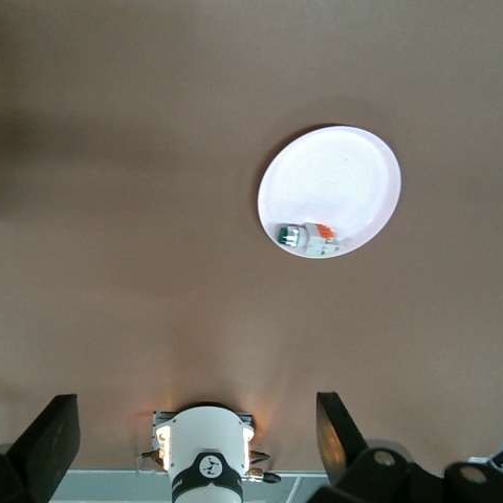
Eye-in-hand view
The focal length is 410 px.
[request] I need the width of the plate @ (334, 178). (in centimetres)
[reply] about 18.6 cm
